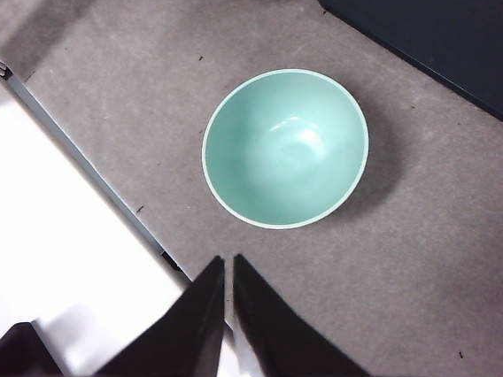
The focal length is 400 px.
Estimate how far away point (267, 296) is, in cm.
9.4
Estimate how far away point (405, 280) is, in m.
0.29
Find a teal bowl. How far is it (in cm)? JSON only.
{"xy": [286, 149], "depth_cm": 34.0}
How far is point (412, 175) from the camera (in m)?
0.30
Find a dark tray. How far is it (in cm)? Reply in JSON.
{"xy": [432, 25], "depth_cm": 32.4}
